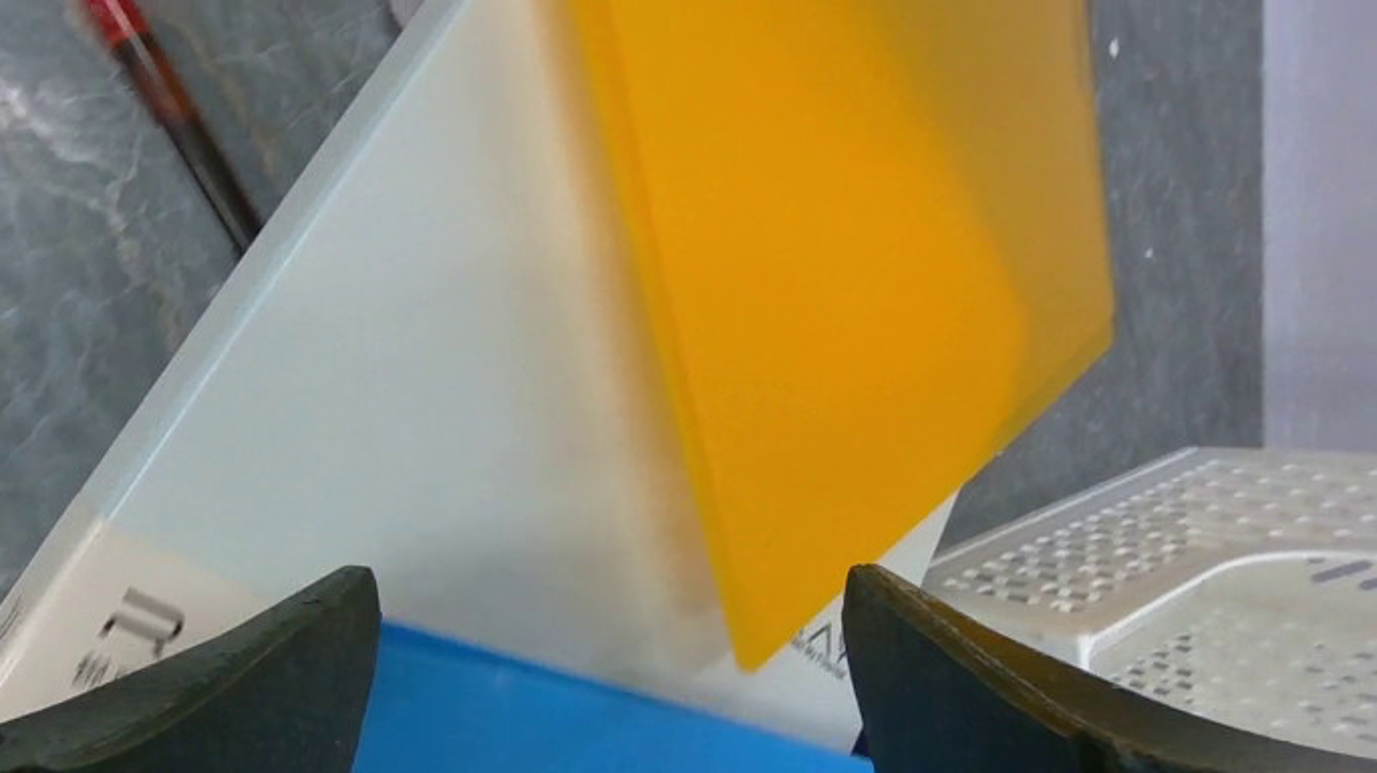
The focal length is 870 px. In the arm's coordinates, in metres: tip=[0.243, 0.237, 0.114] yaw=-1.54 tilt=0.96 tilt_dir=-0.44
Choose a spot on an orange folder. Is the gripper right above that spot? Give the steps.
Orange folder: at (850, 139)
Going straight down, the gripper lands at: (477, 546)
Error right in the image ≈ 0.113 m
Error up in the image ≈ 0.109 m
Image right, in the arm's axes = (cos(yaw), sin(yaw)) = (cos(-1.54), sin(-1.54)) = (0.031, -1.000)
Image up, in the arm's axes = (-sin(yaw), cos(yaw)) = (1.000, 0.031)
Move = error right × image right + error up × image up = 0.113 × (0.031, -1.000) + 0.109 × (1.000, 0.031) = (0.113, -0.110) m
Target = tip + move = (0.243, 0.237) + (0.113, -0.110) = (0.356, 0.127) m
Distance to move = √(0.113² + (-0.110)²) = 0.158 m
Lined up (within 0.02 m)? 0.158 ≥ 0.02, so no
